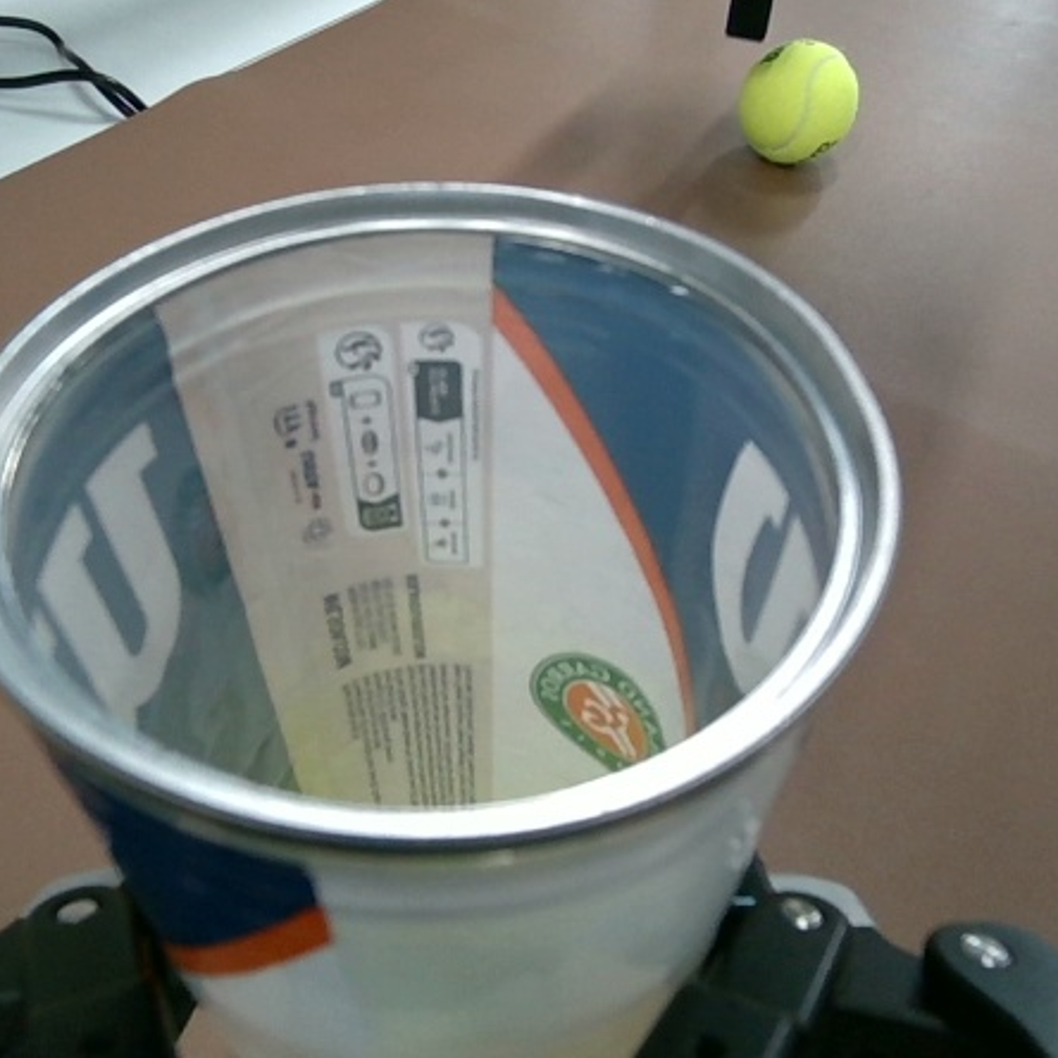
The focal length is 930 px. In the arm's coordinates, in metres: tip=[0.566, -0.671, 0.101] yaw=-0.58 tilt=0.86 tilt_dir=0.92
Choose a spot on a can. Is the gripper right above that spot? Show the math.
Can: pixel (415, 544)
Going straight down, the gripper lands at: (457, 1007)
Error right in the picture: about -0.011 m
Error up in the picture: about 0.036 m
Picture right, in the arm's axes = (cos(yaw), sin(yaw)) = (cos(-0.58), sin(-0.58)) = (0.836, -0.548)
Picture up, in the arm's axes = (-sin(yaw), cos(yaw)) = (0.548, 0.836)
Move = error right * picture right + error up * picture up = -0.011 * (0.836, -0.548) + 0.036 * (0.548, 0.836) = (0.011, 0.036) m
Goal = tip + move = (0.566, -0.671) + (0.011, 0.036) = (0.577, -0.635) m
Distance to move = sqrt(0.011^2 + 0.036^2) = 0.038 m
Lined up (within 0.02 m)? 0.038 >= 0.02, so no
